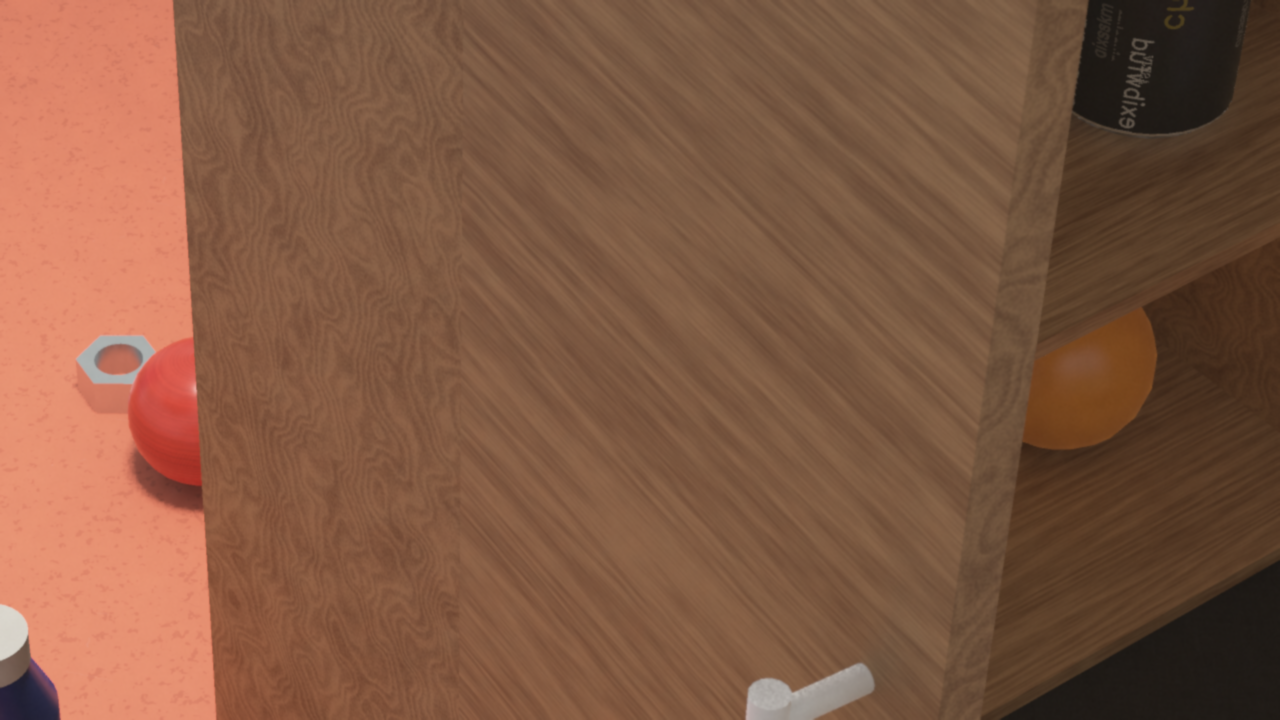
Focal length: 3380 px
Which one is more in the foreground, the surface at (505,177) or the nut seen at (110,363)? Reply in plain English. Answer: The surface at (505,177) sits closer.
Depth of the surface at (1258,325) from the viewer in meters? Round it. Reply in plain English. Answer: Estimated at 1.4 m.
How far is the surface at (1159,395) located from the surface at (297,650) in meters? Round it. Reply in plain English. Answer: ~0.4 m
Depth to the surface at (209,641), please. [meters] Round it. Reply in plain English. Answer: Maybe 1.4 m.
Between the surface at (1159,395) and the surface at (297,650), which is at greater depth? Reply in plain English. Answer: My answer is the surface at (1159,395).
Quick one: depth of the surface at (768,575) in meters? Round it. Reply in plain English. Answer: Depth: 0.9 m.
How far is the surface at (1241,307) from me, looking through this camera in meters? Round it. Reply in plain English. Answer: Approximately 1.5 m.
